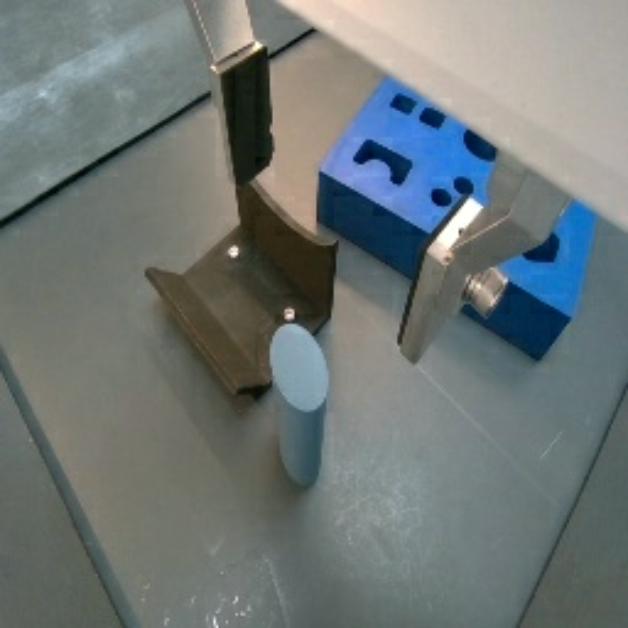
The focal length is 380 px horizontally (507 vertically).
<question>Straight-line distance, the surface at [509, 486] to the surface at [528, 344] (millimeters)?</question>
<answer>97</answer>
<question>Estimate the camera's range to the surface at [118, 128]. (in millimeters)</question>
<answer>436</answer>
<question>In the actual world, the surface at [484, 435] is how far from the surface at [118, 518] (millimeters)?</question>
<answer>278</answer>
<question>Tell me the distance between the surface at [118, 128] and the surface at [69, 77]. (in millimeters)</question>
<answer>59</answer>
